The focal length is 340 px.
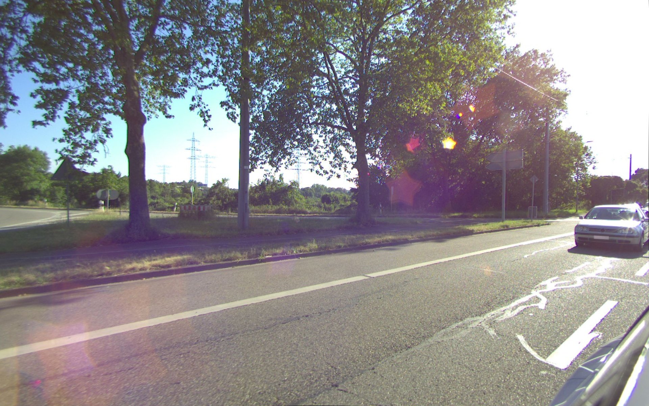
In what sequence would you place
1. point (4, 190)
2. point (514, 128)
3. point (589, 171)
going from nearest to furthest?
1. point (514, 128)
2. point (589, 171)
3. point (4, 190)

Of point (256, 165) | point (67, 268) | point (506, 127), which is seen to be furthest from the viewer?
point (506, 127)

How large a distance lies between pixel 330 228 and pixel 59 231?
1102 cm

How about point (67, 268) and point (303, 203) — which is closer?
point (67, 268)

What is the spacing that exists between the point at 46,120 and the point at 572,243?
16763 mm

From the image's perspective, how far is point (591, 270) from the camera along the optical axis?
23.7 ft

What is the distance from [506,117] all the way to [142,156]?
33238 mm

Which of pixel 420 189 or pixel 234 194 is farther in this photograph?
pixel 234 194

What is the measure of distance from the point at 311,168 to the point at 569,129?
114 feet

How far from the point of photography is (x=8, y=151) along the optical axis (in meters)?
55.4

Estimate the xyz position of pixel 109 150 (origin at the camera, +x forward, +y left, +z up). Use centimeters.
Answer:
(1216, 765, 169)

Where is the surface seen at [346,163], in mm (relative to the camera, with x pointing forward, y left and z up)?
(19981, -1568, 2039)

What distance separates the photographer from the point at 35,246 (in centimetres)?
905

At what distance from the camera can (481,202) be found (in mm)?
47551

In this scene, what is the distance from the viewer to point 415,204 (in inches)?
1493

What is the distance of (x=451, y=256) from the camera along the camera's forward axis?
876cm

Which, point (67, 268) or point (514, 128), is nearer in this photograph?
point (67, 268)

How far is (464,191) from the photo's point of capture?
4144 cm

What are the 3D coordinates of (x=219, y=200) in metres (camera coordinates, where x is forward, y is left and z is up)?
(39.59, 11.82, -0.19)

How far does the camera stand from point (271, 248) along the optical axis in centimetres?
879

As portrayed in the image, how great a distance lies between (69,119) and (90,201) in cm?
3586

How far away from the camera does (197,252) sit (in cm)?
812

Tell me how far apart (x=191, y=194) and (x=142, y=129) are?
24.8 metres
